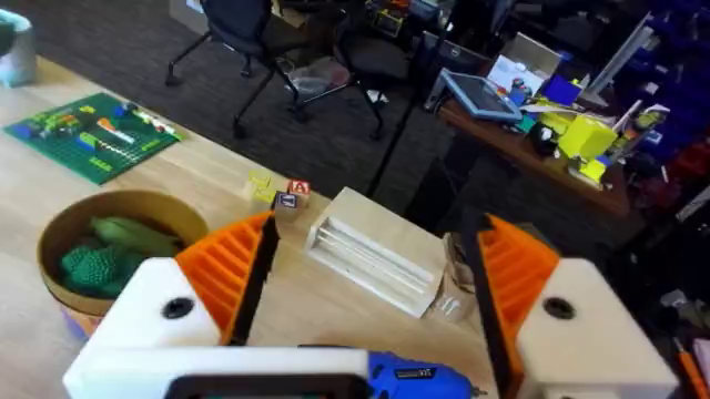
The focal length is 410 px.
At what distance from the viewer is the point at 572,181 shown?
1.011 meters

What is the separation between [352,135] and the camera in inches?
84.71

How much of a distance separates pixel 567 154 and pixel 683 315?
100.6 cm

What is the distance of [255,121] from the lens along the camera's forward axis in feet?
6.502

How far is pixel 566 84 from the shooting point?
115.4cm

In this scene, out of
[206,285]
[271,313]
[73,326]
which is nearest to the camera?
[206,285]

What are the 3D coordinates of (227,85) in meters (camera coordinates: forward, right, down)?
(2.119, -0.688, -0.564)

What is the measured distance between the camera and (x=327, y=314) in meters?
0.482

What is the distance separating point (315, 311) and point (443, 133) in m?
2.066

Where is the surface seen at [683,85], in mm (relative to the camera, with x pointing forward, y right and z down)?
(2301, 1836, -613)

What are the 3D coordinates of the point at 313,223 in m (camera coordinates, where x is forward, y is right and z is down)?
(0.577, -0.066, 0.042)

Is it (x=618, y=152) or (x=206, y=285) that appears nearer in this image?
(x=206, y=285)

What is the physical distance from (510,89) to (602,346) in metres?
1.214

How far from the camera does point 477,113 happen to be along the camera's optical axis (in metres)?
1.029

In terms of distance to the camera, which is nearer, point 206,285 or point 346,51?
point 206,285

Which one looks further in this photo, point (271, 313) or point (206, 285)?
point (271, 313)

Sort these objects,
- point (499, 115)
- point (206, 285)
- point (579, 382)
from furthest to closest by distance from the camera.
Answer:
point (499, 115)
point (206, 285)
point (579, 382)

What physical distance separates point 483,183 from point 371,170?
0.610 m

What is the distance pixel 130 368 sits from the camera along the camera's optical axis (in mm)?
94

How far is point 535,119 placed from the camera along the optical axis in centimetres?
113.3

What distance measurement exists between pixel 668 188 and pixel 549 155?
1778 millimetres

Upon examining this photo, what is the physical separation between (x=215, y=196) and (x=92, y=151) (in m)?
0.170

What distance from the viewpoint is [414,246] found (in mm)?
547
